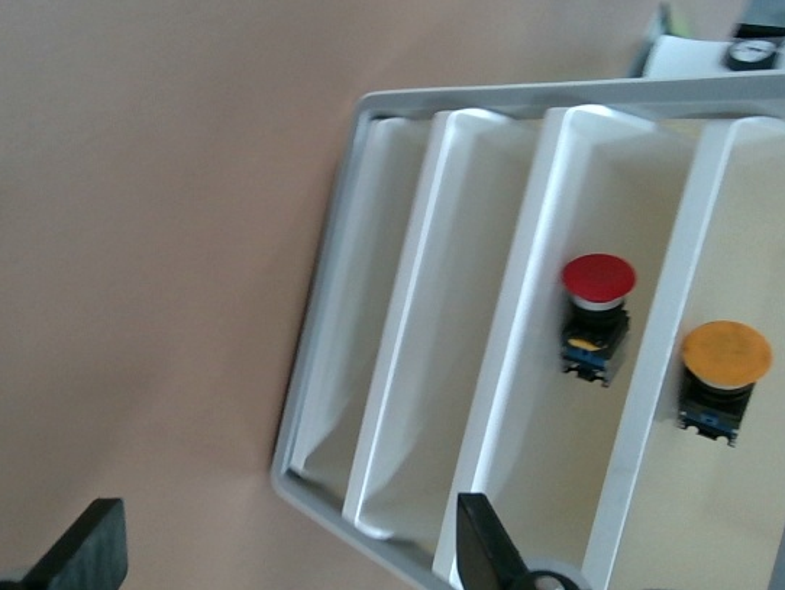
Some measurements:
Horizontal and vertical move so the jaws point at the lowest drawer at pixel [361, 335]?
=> right by 1.3 in, then up by 0.5 in
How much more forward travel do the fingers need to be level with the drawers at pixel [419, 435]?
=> about 7.2 in
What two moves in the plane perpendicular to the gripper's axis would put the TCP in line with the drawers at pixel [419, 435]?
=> right by 2.6 in, then down by 1.6 in
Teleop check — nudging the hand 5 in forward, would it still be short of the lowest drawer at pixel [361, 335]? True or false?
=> true
